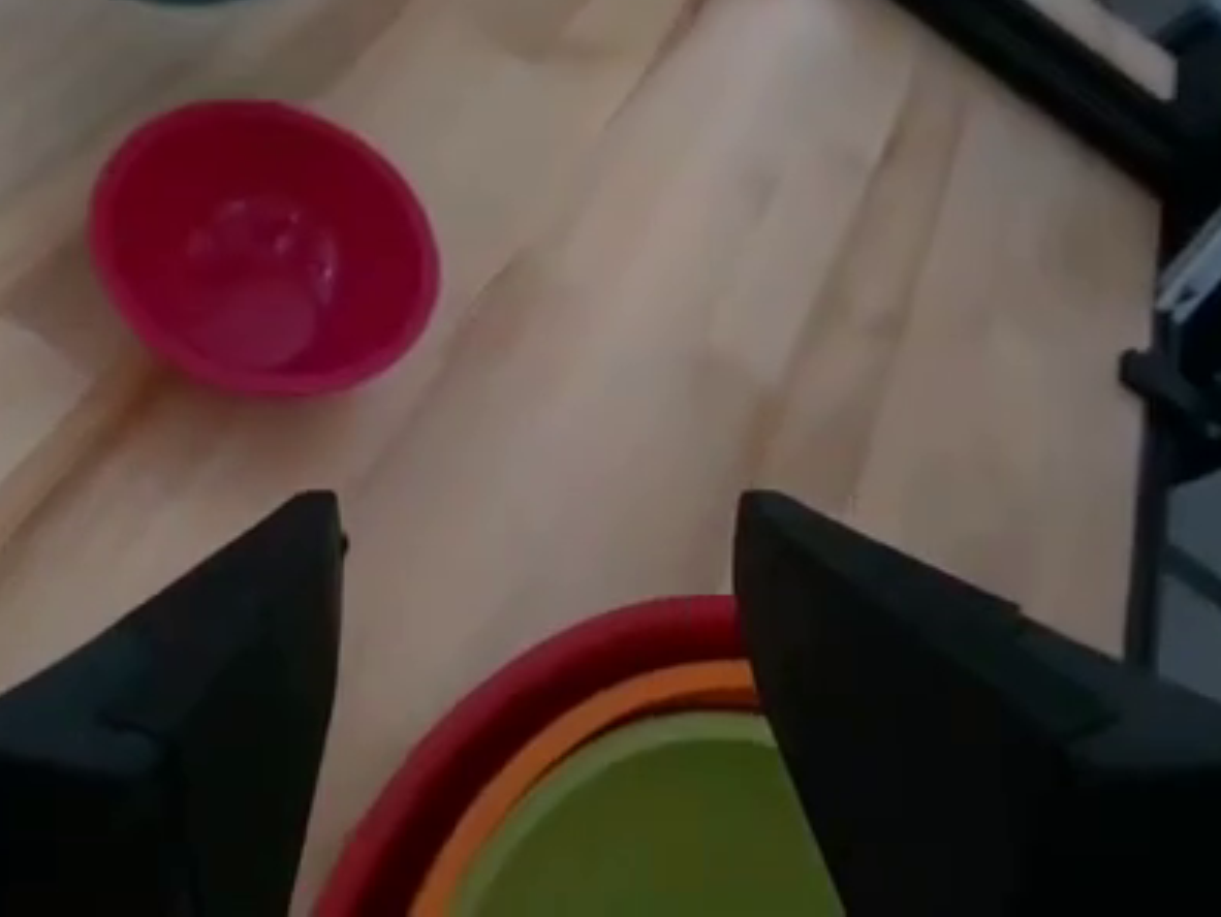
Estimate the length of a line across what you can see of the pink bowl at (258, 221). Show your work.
Real size ~ 11.4 cm
Opposite edges: (94, 249), (435, 249)
Apparent size = 435 - 94 = 341 px
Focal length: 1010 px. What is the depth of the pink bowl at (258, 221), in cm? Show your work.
Depth = focal length * real size / apparent size = 1010 * 11.4 / 341 = 33.8 cm
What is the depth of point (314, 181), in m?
0.369
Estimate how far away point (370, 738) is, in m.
0.319
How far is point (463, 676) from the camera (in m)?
0.339
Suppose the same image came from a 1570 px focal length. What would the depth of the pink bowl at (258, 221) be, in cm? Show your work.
Depth = focal length * real size / apparent size = 1570 * 11.4 / 341 = 52.5 cm
